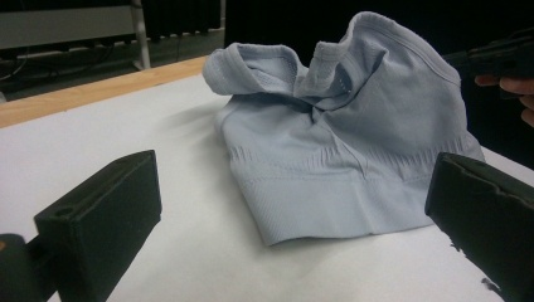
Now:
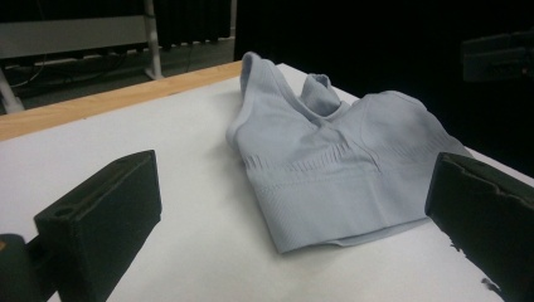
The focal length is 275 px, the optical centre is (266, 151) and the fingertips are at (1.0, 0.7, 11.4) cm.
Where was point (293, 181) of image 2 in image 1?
[278, 173]
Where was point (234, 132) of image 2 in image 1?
[221, 123]
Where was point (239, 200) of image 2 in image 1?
[225, 192]
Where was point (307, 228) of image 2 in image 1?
[294, 221]
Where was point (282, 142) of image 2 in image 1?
[269, 134]
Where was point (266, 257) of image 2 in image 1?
[255, 250]
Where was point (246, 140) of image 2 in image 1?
[231, 131]
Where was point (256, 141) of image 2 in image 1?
[241, 132]
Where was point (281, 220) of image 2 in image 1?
[267, 213]
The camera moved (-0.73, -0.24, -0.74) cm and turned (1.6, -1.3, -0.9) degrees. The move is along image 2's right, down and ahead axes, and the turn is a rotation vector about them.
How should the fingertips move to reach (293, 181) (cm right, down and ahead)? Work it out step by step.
In image 1: (278, 173)
Lens distortion: small
Without the rotation = (278, 173) rotated by (-1.6, 1.3, 0.9) degrees = (284, 181)
Parallax in x = 284 - 293 = -9 px, too small to triangulate
Depth ≈ 26.6 cm
Right of the camera = (x - centre x) × depth / focal length = (293 - 266) × 26.6 / 275 = 2.6 cm
Down from the camera = (y - centre y) × depth / focal length = (181 - 151) × 26.6 / 275 = 2.9 cm
Offset = (right, down, depth) - fingertips = (2.6, 2.9, 26.6) - (1.0, 0.7, 11.4) = (1.6, 2.2, 15.2) cm
Between the fingers? no
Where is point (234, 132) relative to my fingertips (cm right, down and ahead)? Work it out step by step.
In image 1: (221, 123)
Lens distortion: small
Without the rotation = (221, 123) rotated by (-1.6, 1.3, 0.9) degrees = (228, 130)
Parallax in x = 228 - 234 = -6 px, too small to triangulate
Depth ≈ 30.4 cm
Right of the camera = (x - centre x) × depth / focal length = (234 - 266) × 30.4 / 275 = -3.5 cm
Down from the camera = (y - centre y) × depth / focal length = (132 - 151) × 30.4 / 275 = -2.1 cm
Offset = (right, down, depth) - fingertips = (-3.5, -2.1, 30.4) - (1.0, 0.7, 11.4) = (-4.5, -2.8, 19.0) cm
Between the fingers? no
